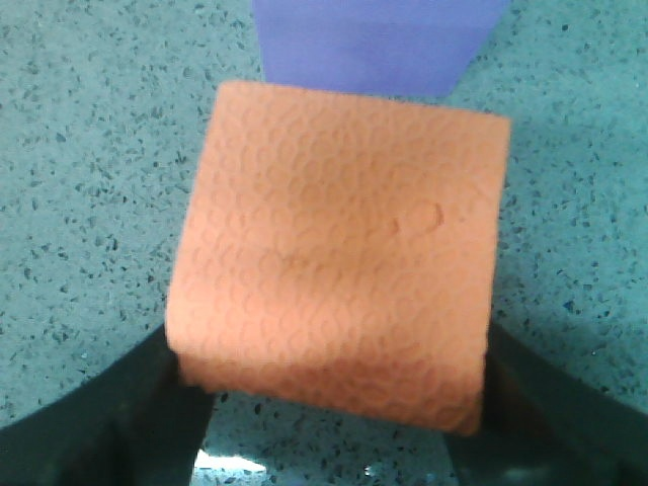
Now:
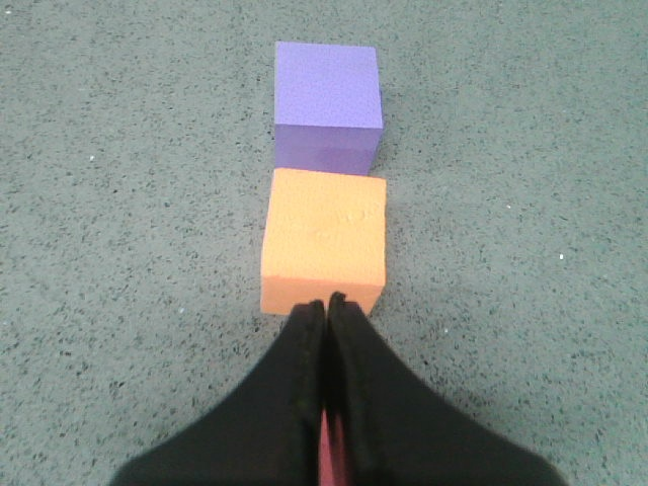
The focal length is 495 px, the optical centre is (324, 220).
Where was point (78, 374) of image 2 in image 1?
out of view
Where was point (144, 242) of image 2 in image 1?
[17, 215]
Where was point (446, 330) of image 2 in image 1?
hidden
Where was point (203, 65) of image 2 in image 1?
out of view
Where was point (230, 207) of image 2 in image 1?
[181, 144]
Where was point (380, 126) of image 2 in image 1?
out of view
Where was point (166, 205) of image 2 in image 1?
[59, 137]
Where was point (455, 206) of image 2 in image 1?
[627, 150]
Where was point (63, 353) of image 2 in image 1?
out of view
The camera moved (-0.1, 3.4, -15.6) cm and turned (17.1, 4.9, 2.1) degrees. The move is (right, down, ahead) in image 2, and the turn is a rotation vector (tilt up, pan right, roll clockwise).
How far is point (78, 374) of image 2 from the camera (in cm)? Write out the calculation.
Match in image 1: out of view, so can't triangulate
Estimated depth ≈ 26.1 cm
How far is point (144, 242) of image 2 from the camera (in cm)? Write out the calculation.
Match in image 1: (17, 215)
Lens distortion: small
Without the rotation = (17, 215) rotated by (-17.1, -4.9, -2.1) degrees = (-59, 385)
Parallax in x = -59 − 144 = -203 px
Pixels from centre = -59 − 324 = -383 px
Depth = (focal length × move right − pixels from centre × move ahead) ÷ parallax = (495 × (-0.1) − (-383) × (-15.6)) ÷ (-203) = (-49.5 − 5974.8) ÷ (-203) = -6024.3 ÷ (-203) = 29.7 cm
